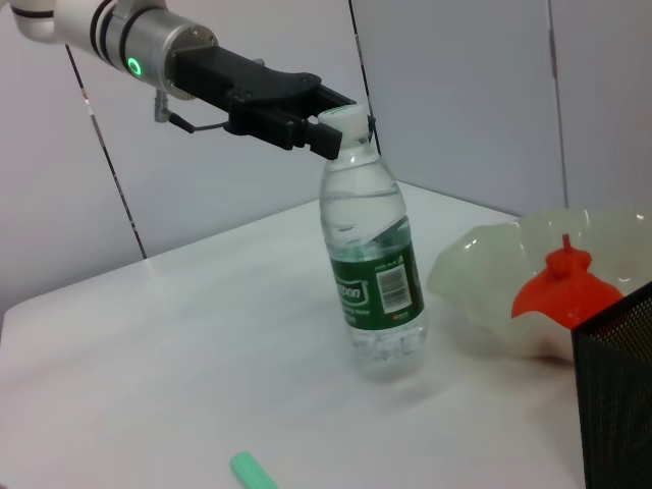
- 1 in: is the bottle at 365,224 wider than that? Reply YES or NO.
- YES
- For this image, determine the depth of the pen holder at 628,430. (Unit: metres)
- about 0.294 m
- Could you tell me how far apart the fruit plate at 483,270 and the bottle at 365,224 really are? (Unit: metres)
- about 0.183 m
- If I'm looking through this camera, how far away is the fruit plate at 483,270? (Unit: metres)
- about 0.564 m
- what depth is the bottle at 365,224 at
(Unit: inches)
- about 16.8 in
